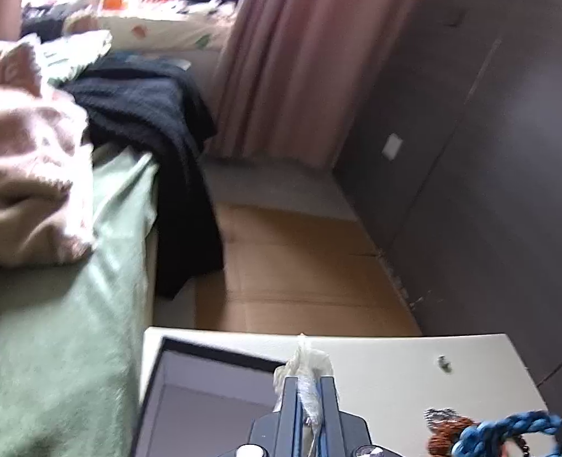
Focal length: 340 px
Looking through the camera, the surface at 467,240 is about 0.87 metres away.
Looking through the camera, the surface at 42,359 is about 0.20 metres away.
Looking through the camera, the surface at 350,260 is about 1.21 metres away.
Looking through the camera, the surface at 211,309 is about 0.86 metres away.
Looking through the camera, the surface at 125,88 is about 0.75 metres away.
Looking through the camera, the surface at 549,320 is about 0.57 metres away.
